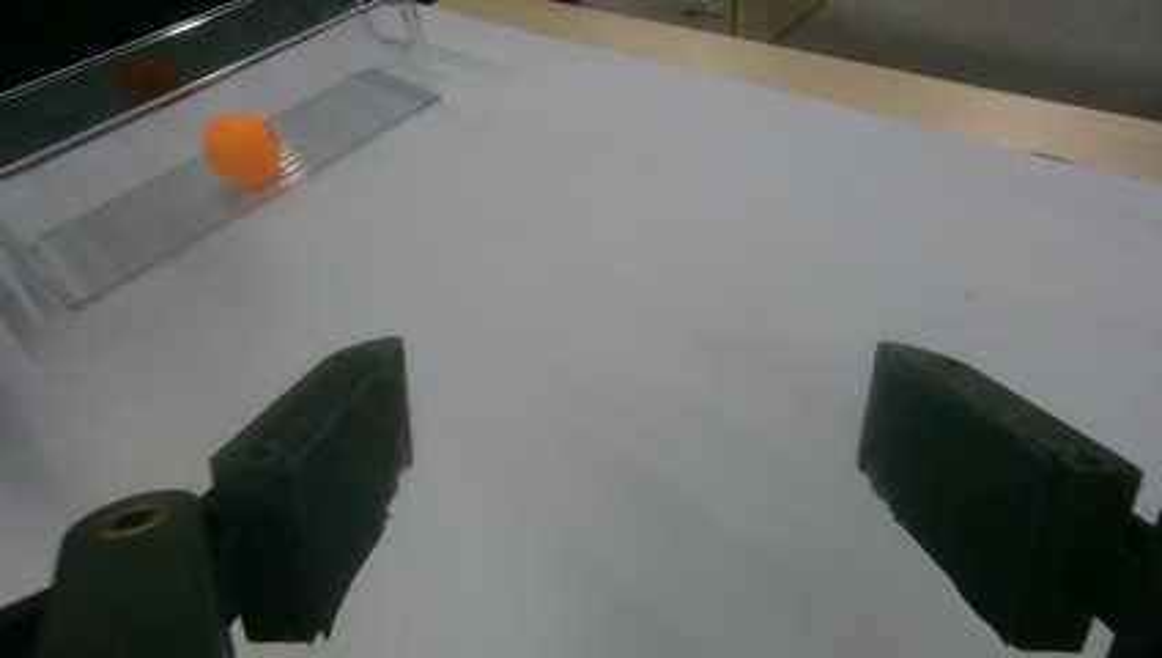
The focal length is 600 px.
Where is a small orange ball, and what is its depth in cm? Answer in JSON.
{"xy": [239, 143], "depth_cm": 33.3}
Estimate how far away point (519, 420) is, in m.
0.231
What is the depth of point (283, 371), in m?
0.262
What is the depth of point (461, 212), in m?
0.323
